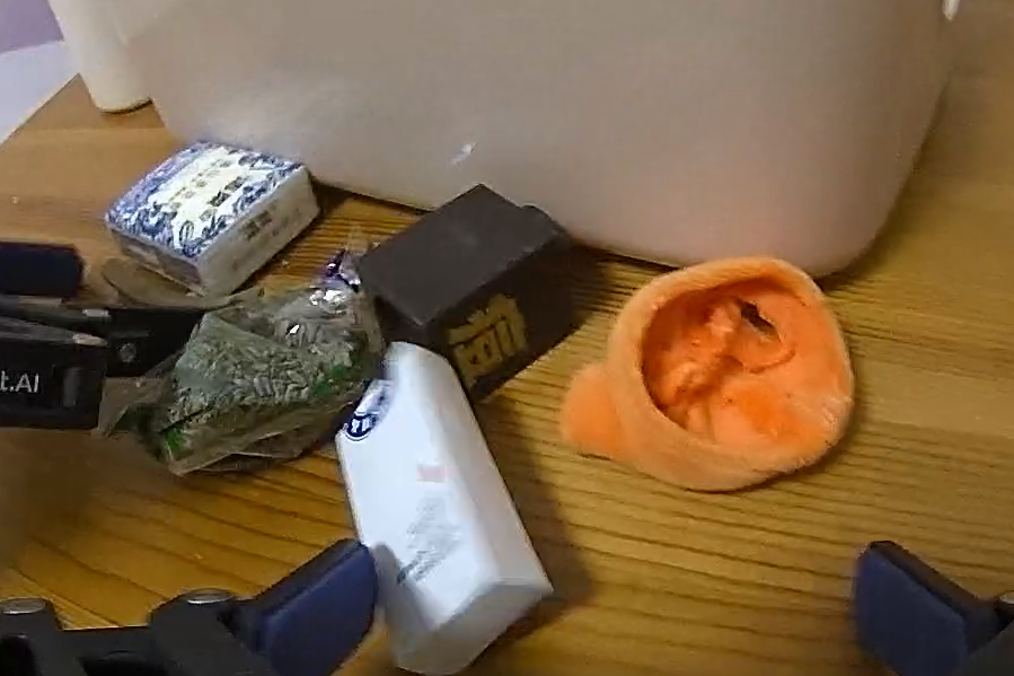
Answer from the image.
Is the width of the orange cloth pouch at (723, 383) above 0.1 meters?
no
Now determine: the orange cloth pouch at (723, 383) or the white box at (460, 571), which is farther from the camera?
The orange cloth pouch is more distant.
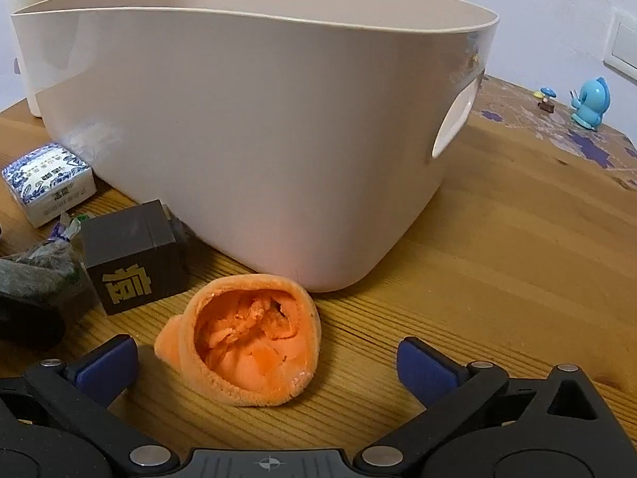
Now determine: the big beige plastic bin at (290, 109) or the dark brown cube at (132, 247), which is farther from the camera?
The dark brown cube is more distant.
